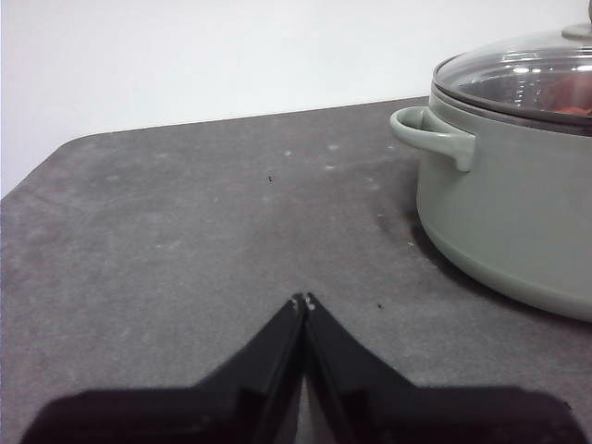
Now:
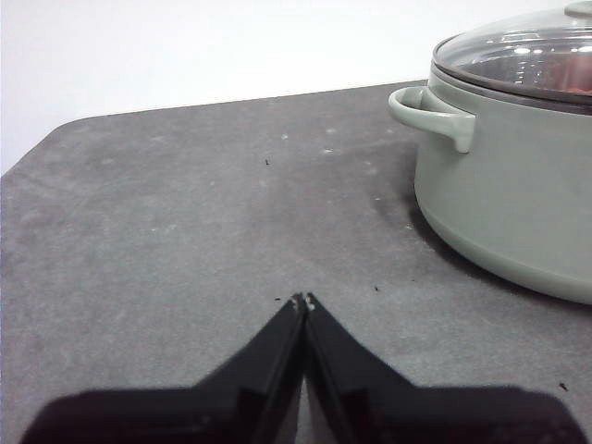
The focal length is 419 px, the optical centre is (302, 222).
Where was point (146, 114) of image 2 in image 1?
[151, 130]
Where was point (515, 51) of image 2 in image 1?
[514, 70]
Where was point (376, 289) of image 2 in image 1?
[379, 306]
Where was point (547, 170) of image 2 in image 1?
[546, 190]
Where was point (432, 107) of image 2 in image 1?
[433, 127]
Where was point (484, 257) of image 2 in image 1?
[486, 275]
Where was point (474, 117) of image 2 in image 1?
[474, 138]
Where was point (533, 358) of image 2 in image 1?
[536, 376]
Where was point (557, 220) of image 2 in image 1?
[558, 239]
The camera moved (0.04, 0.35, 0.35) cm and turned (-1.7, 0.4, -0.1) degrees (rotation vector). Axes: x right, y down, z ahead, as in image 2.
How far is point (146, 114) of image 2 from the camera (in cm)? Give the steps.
Same point in image 1: (151, 130)
Lens distortion: small
Corrected for the turn = (151, 130) rotated by (1.7, -0.4, 0.1) degrees = (147, 116)
Shift in y = 116 - 114 = 2 px, too small to triangulate
Estimated depth ~ 71.1 cm
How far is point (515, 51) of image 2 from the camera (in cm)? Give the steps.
Same point in image 1: (514, 70)
Lens distortion: small
Corrected for the turn = (514, 70) rotated by (1.7, -0.4, 0.1) degrees = (513, 57)
Shift in y = 57 - 51 = 6 px, too small to triangulate
Estimated depth ~ 36.1 cm
